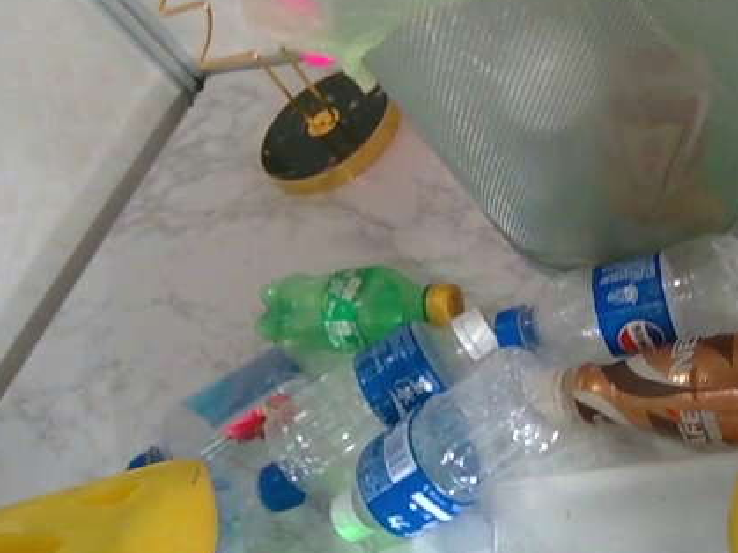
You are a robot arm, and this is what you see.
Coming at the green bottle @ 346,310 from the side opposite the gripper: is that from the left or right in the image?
left
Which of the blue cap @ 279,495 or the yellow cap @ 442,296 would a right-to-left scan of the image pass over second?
the blue cap
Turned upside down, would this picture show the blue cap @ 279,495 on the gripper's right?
yes
